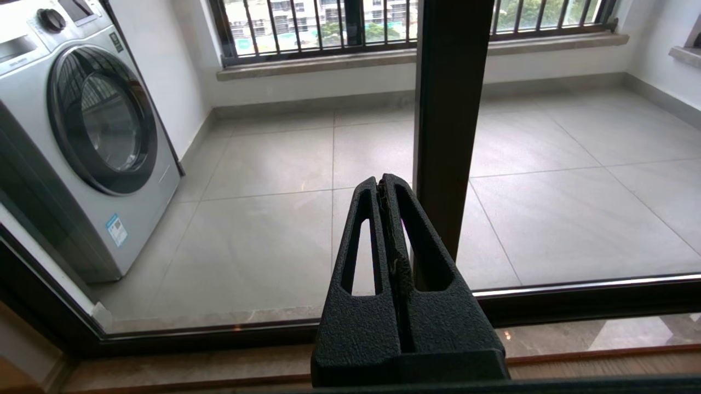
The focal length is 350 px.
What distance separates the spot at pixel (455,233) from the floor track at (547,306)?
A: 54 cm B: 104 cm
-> A
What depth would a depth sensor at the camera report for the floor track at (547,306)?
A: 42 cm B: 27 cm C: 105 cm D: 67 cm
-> C
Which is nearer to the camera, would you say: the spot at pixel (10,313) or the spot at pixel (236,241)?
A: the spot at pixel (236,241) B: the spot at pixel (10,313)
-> B
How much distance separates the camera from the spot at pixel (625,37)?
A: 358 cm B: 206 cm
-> B
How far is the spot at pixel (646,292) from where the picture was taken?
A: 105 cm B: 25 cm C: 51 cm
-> A
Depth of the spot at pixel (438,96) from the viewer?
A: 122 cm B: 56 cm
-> B
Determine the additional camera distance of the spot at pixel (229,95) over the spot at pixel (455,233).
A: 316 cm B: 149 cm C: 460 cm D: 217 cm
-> B
